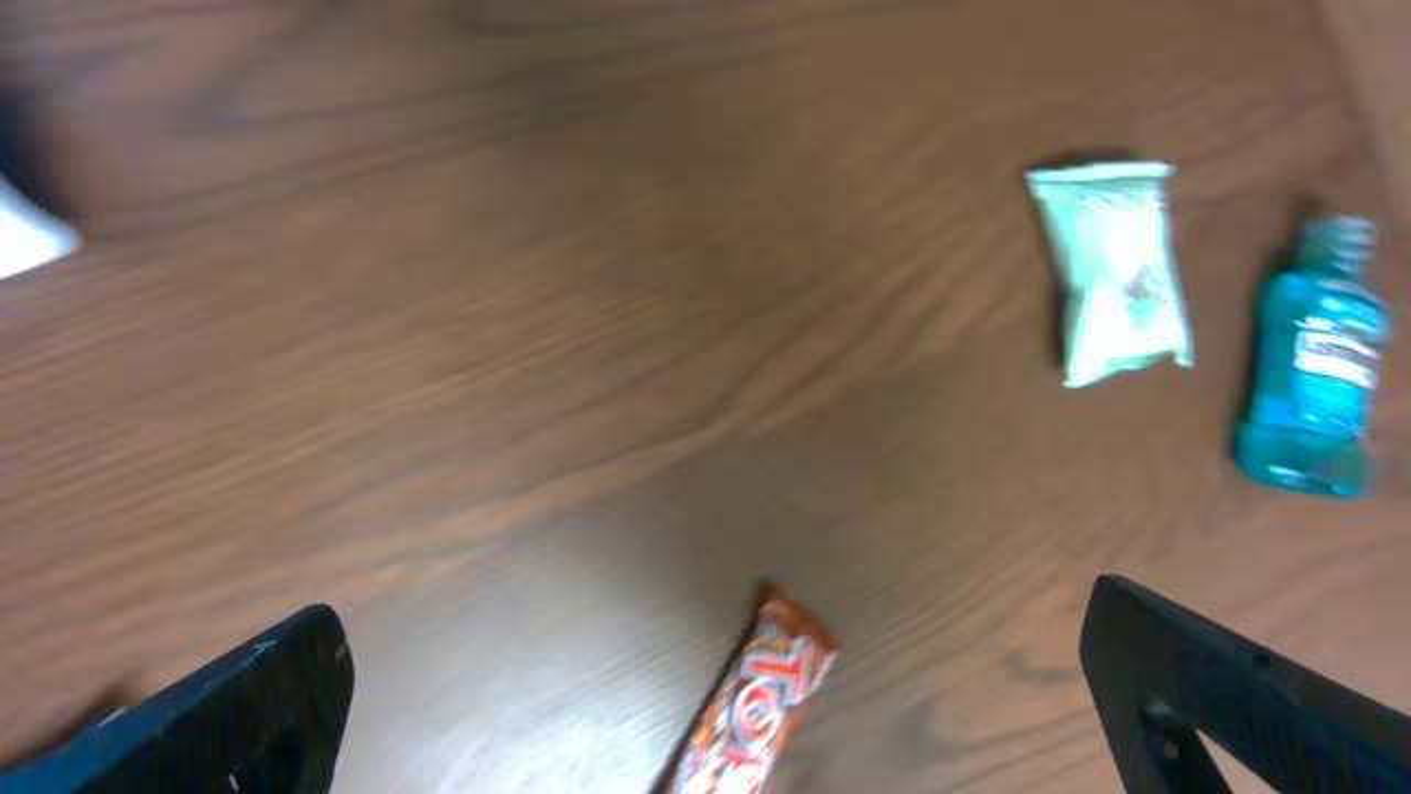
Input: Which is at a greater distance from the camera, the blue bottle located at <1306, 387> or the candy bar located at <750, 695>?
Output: The blue bottle.
